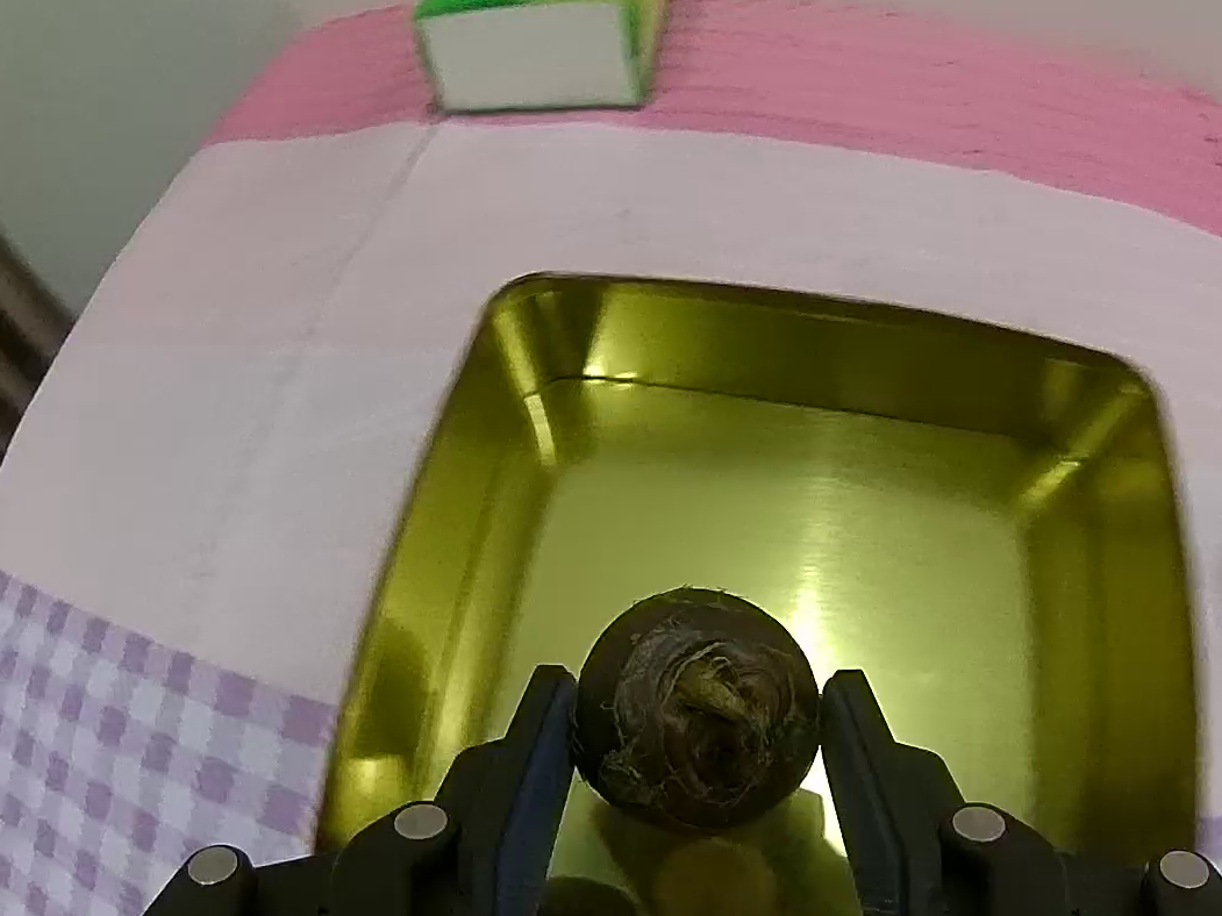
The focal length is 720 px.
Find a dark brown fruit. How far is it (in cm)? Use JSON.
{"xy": [695, 696], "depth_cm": 10.5}
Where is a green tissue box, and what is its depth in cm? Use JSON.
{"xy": [554, 9], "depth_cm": 23.1}
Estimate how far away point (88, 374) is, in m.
0.224
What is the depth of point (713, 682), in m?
0.106
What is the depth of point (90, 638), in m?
0.174
